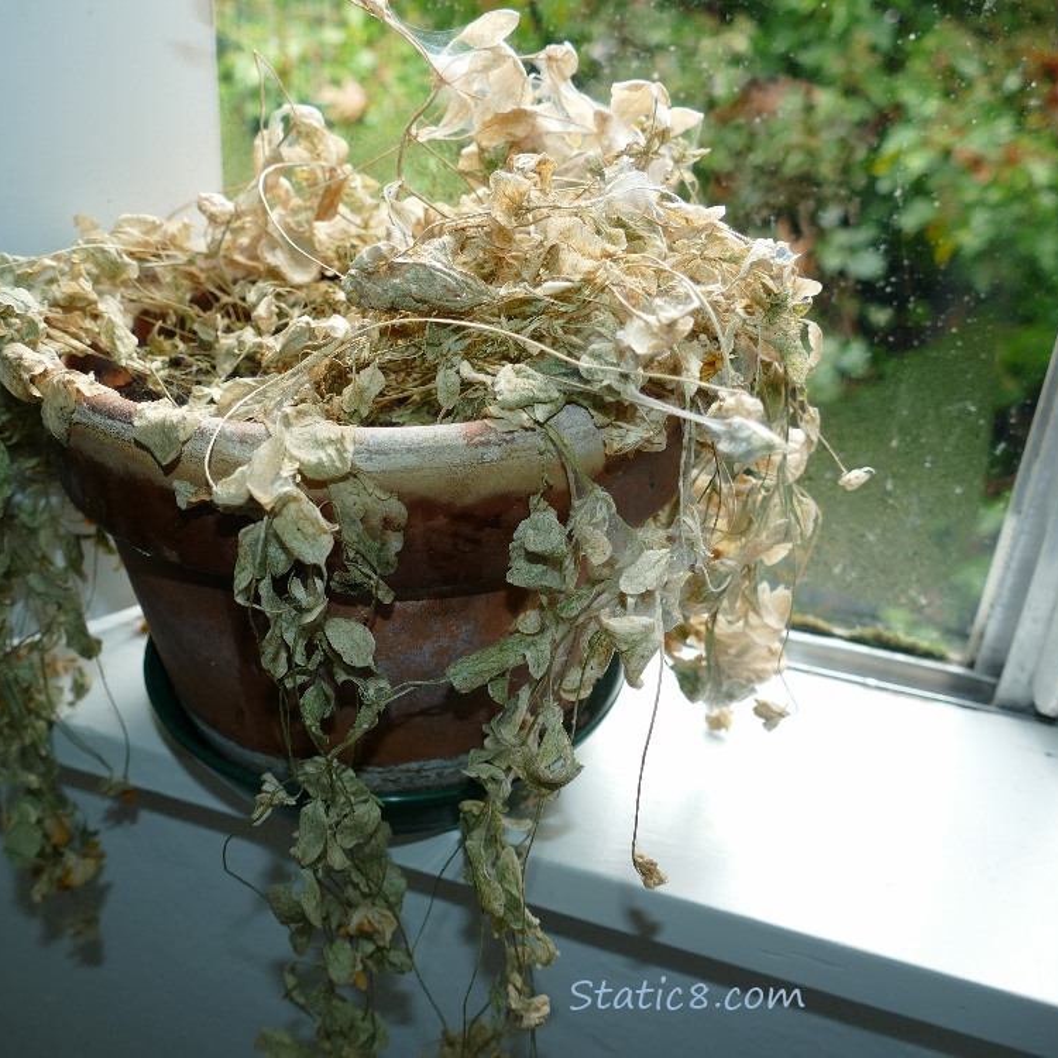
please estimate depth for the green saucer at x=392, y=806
I'd estimate 35.7 cm.

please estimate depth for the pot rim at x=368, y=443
I'd estimate 29.1 cm.

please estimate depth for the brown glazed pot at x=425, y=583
I'd estimate 31.1 cm.

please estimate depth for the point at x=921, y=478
I'd estimate 46.2 cm.

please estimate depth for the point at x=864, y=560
I'd estimate 48.3 cm.

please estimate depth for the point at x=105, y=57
I'd estimate 43.0 cm.

